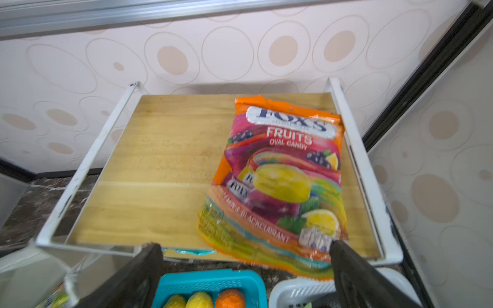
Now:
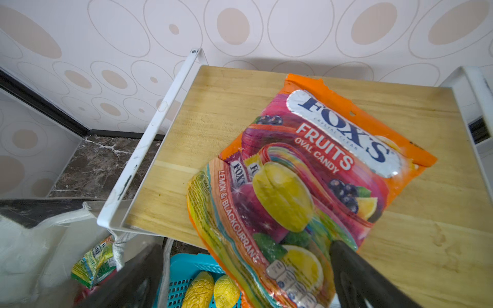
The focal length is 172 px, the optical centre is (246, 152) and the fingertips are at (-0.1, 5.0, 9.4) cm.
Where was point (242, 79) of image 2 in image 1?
[178, 103]
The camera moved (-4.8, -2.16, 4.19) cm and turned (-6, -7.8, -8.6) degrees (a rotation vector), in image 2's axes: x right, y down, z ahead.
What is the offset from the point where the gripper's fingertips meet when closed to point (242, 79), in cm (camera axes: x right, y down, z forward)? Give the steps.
Same point in image 1: (178, 103)
Lens distortion: small
Without the rotation = (178, 103) rotated by (6, 7.8, 8.6) degrees = (211, 77)
Shift in x = 211 - 242 = -31 px
Pixels from centre = 211 - 246 = -35 px
Depth = (focal length * move right - pixels from centre * move ahead) / shift = (172 * (-4.8) - (-35) * 4.19) / (-31) = (-825.6 - (-146.65)) / (-31) = -678.95 / (-31) = 21.9 cm
Right of the camera ≈ -0.5 cm
Down from the camera ≈ -8.6 cm
From the fingertips = (right, down, depth) - fingertips = (-0.5, -8.6, 21.9) - (-0.1, 5.0, 9.4) = (-0.4, -13.6, 12.5) cm
Is that point where the fingertips would close? no
